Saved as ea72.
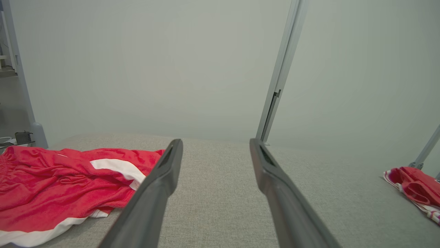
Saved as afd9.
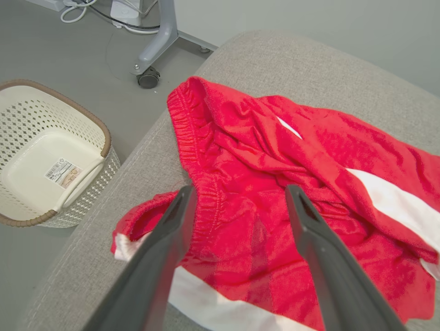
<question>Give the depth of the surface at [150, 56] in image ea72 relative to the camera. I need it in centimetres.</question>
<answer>62.3 centimeters</answer>
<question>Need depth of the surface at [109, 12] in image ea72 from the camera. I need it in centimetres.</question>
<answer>55.1 centimeters</answer>
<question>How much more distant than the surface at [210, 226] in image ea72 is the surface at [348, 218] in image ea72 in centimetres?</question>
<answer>4.4 centimeters</answer>
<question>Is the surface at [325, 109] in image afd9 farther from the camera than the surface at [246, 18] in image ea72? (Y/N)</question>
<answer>N</answer>
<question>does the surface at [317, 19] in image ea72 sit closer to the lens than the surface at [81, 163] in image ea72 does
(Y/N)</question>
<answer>N</answer>
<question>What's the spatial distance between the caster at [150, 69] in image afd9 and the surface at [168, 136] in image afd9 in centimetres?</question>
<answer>56.2 centimeters</answer>
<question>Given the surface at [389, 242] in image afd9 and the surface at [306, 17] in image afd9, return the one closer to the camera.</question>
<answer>the surface at [389, 242] in image afd9</answer>
